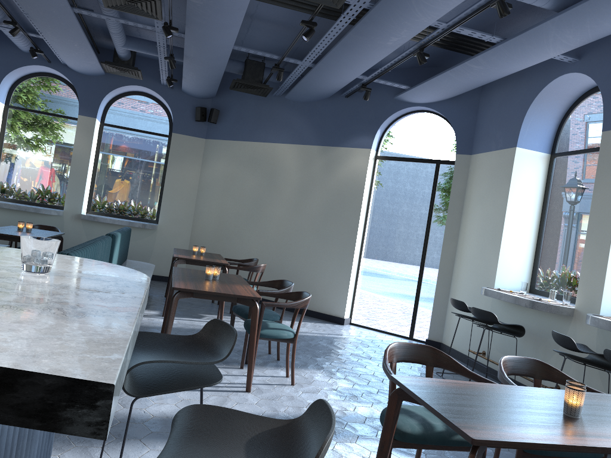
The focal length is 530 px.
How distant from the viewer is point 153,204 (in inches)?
392

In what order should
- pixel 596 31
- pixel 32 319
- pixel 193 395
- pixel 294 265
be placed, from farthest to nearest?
pixel 294 265, pixel 596 31, pixel 193 395, pixel 32 319

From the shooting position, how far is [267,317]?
16.7ft

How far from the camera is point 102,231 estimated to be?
30.5 feet

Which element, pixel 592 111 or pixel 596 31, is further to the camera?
pixel 592 111

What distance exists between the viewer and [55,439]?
2.89 meters

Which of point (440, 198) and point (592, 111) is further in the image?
point (440, 198)

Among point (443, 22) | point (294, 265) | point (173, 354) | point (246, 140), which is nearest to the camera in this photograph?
point (173, 354)

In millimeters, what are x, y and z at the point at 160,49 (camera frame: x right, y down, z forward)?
(-2167, -2674, 7891)

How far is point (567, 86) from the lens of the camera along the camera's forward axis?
19.2ft

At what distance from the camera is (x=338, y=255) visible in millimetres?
8083

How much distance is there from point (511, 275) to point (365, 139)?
3001 mm

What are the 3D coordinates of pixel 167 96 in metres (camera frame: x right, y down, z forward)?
(-2.46, -2.37, 9.46)

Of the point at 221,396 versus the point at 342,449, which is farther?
the point at 221,396

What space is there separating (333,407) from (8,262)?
9.83ft

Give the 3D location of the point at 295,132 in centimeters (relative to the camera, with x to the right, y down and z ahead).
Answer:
(-17, -159, 867)

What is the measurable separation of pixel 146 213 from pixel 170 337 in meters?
8.28

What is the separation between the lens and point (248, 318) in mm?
4818

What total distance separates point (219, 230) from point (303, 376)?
485cm

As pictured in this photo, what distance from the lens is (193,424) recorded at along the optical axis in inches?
50.4

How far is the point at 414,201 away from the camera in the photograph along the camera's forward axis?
775 cm

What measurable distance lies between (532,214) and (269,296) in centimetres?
347

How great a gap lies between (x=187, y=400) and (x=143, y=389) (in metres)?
2.23
